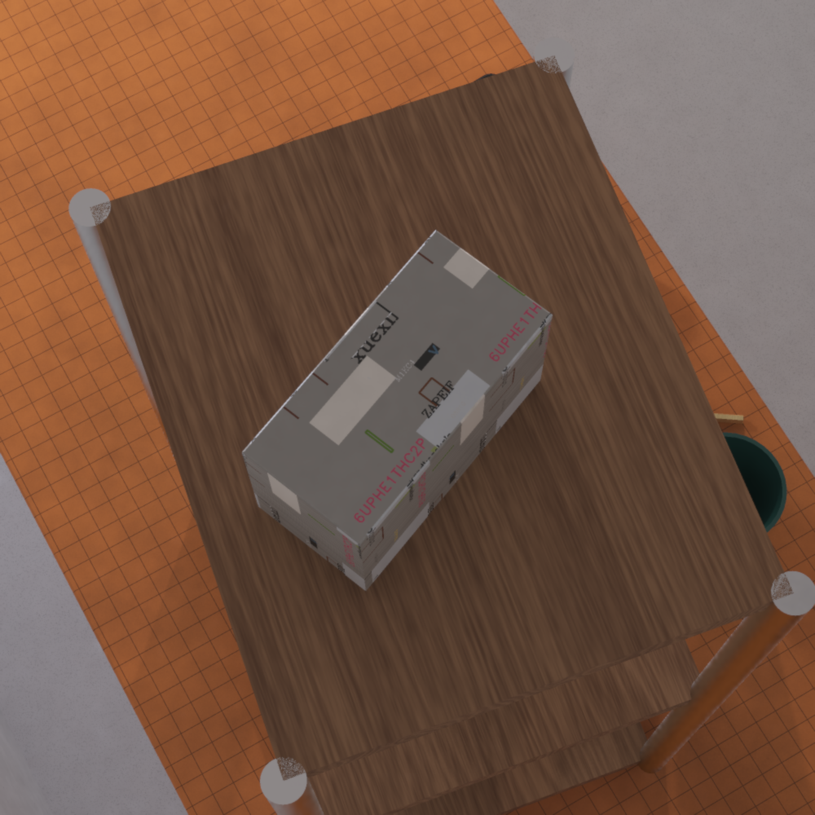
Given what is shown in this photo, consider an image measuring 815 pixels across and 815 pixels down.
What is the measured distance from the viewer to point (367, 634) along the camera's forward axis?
77.6 cm

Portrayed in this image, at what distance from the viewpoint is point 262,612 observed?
2.557 feet

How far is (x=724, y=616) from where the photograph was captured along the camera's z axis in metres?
0.78

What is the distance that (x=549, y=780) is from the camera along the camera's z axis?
124.1 centimetres

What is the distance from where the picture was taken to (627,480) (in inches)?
31.42

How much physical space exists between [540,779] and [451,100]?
1.836ft

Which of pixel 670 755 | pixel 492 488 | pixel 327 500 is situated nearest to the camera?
pixel 327 500

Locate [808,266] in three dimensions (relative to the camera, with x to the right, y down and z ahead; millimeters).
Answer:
(474, -167, 2121)

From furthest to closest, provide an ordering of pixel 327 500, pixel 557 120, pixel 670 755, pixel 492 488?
pixel 670 755 > pixel 557 120 > pixel 492 488 > pixel 327 500

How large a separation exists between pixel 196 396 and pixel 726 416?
2.047 ft

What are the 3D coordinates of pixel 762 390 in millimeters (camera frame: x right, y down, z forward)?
(409, -19, 2071)

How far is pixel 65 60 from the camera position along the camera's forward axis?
144.7 centimetres

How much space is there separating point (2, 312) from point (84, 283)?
0.217 ft

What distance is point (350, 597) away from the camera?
78.1cm

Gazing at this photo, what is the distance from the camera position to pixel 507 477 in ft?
2.62

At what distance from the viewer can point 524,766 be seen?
1244 mm

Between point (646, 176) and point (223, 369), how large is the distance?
1419mm

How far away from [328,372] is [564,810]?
61.6 cm

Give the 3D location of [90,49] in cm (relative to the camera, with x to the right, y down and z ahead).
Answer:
(-25.6, -28.9, 145.1)

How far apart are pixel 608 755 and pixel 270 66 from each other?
60.6 centimetres

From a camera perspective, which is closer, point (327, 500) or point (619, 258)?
point (327, 500)

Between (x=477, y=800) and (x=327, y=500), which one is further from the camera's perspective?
(x=477, y=800)

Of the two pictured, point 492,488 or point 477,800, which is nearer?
point 492,488
